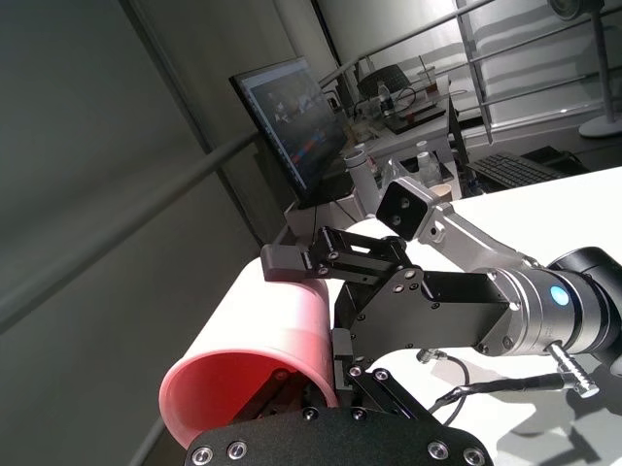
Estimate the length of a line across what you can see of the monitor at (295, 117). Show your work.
Physical span: about 35.5 cm
Edges: (266, 67), (325, 168)
Span in pixels = sqrt((325 - 266)^2 + (168 - 67)^2) = 117 px
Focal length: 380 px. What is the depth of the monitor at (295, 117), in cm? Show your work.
Distance from the camera = focal length * physical span / span in pixels = 380 * 35.5 / 117 = 115.3 cm
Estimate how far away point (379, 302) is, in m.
0.20
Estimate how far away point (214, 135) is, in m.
1.45
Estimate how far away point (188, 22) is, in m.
1.48
